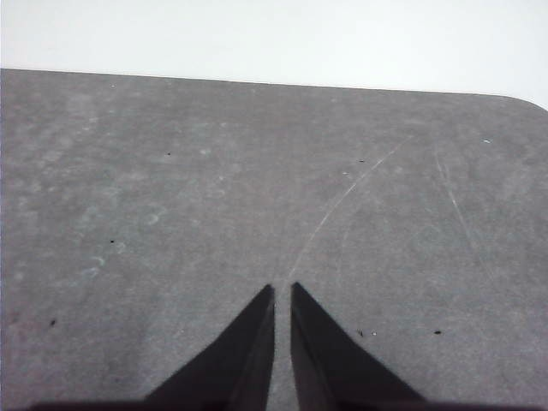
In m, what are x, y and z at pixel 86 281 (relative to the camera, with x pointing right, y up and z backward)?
(-0.139, -0.055, -0.276)

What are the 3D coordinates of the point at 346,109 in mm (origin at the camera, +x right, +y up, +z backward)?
(105, 153, -621)

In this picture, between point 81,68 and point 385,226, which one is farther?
point 81,68

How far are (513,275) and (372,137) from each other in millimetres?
271

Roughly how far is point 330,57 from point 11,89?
1.657 feet

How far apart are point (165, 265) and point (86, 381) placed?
9.8 centimetres

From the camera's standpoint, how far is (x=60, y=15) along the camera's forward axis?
2.041 feet

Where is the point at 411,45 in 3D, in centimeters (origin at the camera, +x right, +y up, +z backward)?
(22.2, 27.0, -65.9)

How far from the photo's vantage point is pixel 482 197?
418 mm

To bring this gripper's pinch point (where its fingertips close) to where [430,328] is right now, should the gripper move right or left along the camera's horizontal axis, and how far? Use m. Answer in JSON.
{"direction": "right", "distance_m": 0.101}

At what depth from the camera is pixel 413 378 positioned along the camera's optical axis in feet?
0.764

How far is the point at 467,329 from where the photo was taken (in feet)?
0.878

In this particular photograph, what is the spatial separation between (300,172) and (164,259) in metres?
0.192

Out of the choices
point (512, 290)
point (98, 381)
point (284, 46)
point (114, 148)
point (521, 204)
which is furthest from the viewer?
point (284, 46)

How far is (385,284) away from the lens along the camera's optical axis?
297 mm

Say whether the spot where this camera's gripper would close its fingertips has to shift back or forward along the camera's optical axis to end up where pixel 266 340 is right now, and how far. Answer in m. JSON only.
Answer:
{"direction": "back", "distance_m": 0.026}

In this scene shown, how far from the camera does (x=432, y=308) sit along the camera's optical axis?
0.921ft

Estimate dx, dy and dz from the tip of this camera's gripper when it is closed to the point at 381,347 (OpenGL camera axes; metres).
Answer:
(0.064, -0.063, -0.127)

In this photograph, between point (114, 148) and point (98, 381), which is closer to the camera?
point (98, 381)

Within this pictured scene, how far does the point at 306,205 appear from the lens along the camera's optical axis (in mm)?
379

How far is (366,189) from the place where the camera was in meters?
0.413

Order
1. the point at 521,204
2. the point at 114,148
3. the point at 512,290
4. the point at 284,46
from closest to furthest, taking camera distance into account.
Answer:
the point at 512,290 < the point at 521,204 < the point at 114,148 < the point at 284,46

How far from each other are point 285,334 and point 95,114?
42.5 centimetres

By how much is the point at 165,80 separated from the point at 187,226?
1.383 feet

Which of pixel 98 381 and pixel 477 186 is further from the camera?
pixel 477 186

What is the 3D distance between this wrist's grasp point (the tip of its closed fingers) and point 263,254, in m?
0.193

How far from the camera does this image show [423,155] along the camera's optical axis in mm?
495
